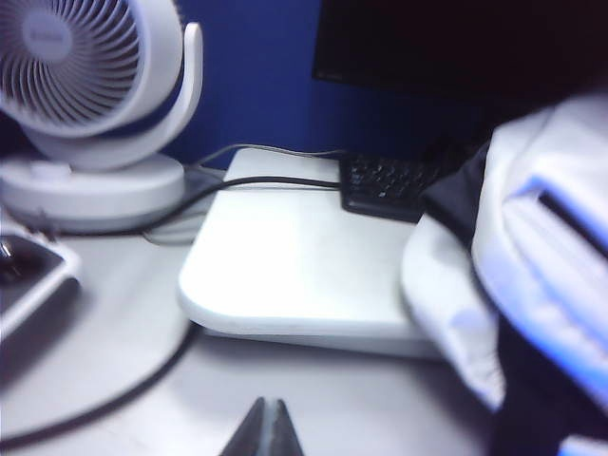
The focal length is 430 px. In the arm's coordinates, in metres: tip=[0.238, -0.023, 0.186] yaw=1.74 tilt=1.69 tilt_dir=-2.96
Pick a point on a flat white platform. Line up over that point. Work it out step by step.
Flat white platform: at (286, 275)
Where the gripper would land: below the image
Offset right in the image ≈ 0.002 m
Offset up in the image ≈ 0.251 m
Image right, in the arm's axes = (cos(yaw), sin(yaw)) = (cos(1.74), sin(1.74)) = (-0.168, 0.986)
Image up, in the arm's axes = (-sin(yaw), cos(yaw)) = (-0.986, -0.168)
Move = offset right · image right + offset up · image up = 0.002 · (-0.168, 0.986) + 0.251 · (-0.986, -0.168) = (-0.248, -0.040) m
New position = tip + move = (0.238, -0.023) + (-0.248, -0.040) = (-0.010, -0.063) m
Length of the move = √((-0.248)² + (-0.040)²) = 0.251 m
Lined up before moving (within 0.02 m)? 0.251 ≥ 0.02, so no
